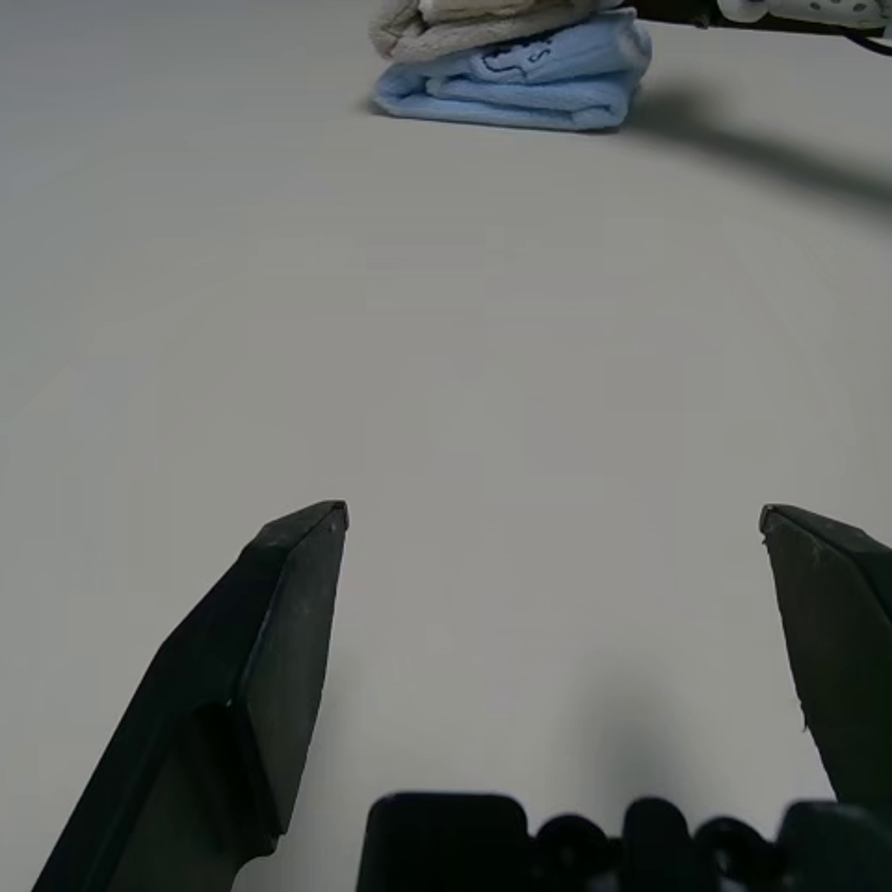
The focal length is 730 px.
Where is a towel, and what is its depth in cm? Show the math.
Position in the image: (569, 78)
Edge pixels: (415, 117), (650, 59)
Span in the image = √((650 - 415)² + (117 - 59)²) = 242 px
Real span ≈ 16.4 cm
Distance = focal length × real span / span in the image = 730 × 16.4 / 242 = 49.5 cm
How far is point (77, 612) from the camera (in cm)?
20.1
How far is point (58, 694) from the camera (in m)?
0.182
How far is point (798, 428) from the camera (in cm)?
26.3
